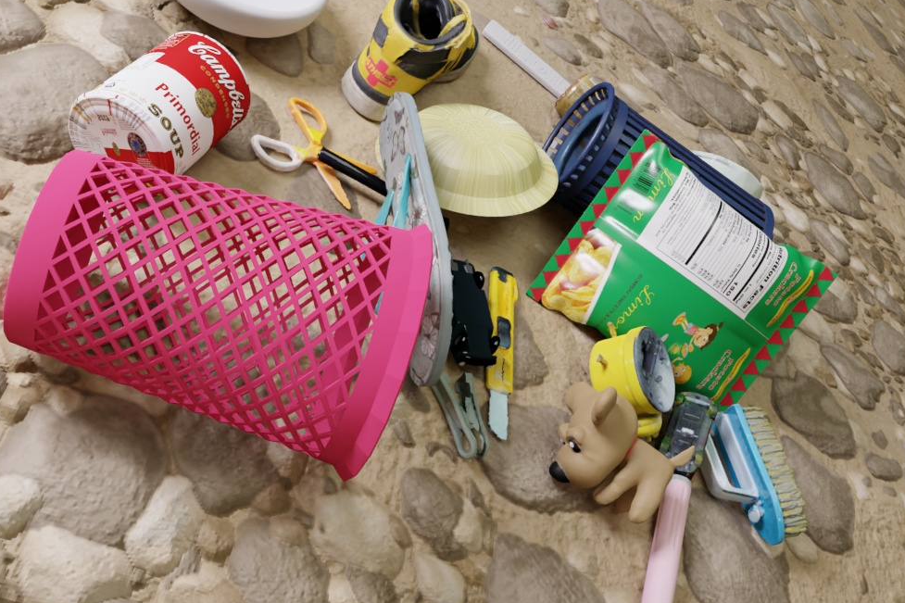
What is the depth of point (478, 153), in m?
0.82
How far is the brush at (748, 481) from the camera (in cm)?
83.2
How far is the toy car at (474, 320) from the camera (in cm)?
75.8
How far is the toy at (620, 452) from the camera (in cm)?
72.8
